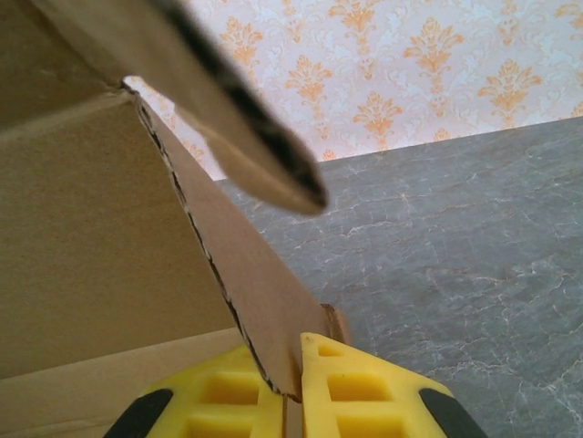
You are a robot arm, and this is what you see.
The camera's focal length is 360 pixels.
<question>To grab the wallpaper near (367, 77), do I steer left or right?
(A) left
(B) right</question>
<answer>B</answer>
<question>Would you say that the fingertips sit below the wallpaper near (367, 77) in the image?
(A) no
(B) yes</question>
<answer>B</answer>
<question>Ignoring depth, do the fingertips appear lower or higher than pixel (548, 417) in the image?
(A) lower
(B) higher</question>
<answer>B</answer>
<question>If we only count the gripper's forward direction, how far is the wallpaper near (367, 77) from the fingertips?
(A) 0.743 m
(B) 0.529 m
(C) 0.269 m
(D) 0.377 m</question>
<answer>D</answer>
